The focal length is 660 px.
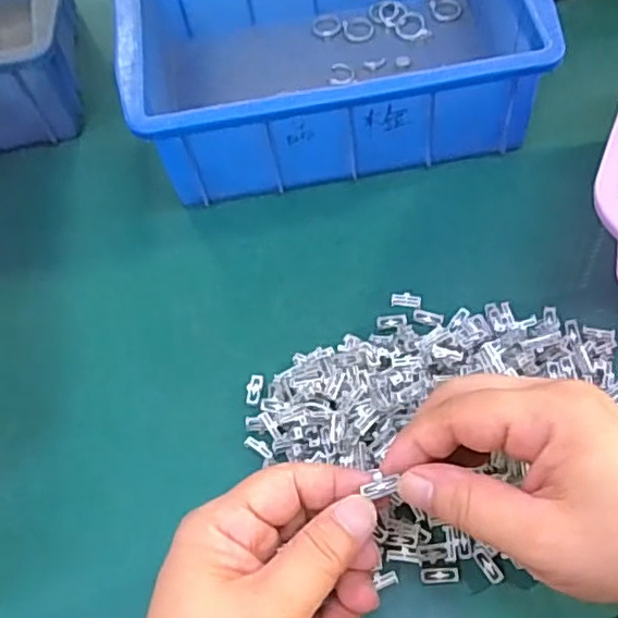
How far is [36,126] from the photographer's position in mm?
456

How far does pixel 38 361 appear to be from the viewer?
37.8cm

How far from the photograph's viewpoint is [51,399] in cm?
36.3

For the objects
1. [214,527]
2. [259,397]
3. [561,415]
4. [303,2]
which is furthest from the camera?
[303,2]

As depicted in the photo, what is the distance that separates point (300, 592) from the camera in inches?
8.46

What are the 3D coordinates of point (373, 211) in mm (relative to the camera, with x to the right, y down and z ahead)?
(40, -58, 409)

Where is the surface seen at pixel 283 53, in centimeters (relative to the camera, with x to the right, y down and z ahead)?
(-1.7, -18.0, 49.7)

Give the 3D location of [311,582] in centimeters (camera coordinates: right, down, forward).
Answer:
(0.1, 9.3, 21.8)

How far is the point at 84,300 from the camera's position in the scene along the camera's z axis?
0.401 meters

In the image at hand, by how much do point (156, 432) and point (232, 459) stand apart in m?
0.045

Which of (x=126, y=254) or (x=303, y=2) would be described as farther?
(x=303, y=2)

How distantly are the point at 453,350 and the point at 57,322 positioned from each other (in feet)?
0.748

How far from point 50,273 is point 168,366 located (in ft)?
0.346

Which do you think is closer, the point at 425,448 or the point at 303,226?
the point at 425,448

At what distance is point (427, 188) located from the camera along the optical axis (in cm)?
41.3

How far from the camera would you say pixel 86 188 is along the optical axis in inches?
17.73

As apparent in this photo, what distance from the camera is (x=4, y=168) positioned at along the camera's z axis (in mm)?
470

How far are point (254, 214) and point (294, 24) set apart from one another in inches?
6.80

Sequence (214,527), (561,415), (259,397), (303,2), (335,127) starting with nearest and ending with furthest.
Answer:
(561,415) → (214,527) → (259,397) → (335,127) → (303,2)

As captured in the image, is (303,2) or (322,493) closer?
(322,493)

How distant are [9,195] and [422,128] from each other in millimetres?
270

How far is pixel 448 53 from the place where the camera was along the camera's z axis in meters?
0.470

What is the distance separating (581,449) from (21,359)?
30.4 centimetres
